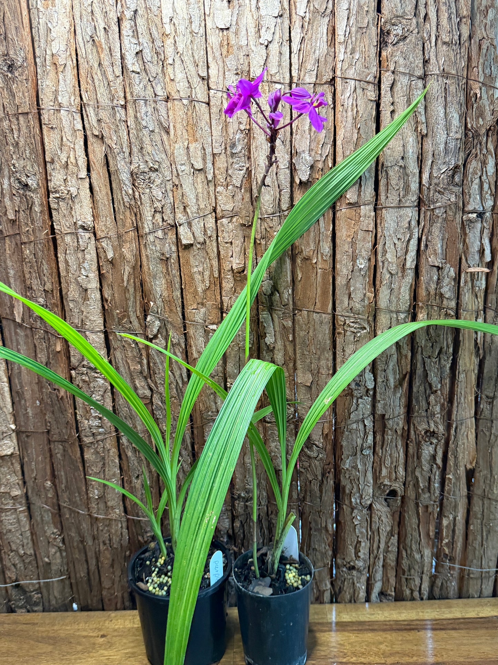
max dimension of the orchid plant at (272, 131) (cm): 43.7
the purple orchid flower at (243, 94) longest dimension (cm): 5.2
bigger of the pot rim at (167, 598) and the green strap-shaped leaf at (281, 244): green strap-shaped leaf
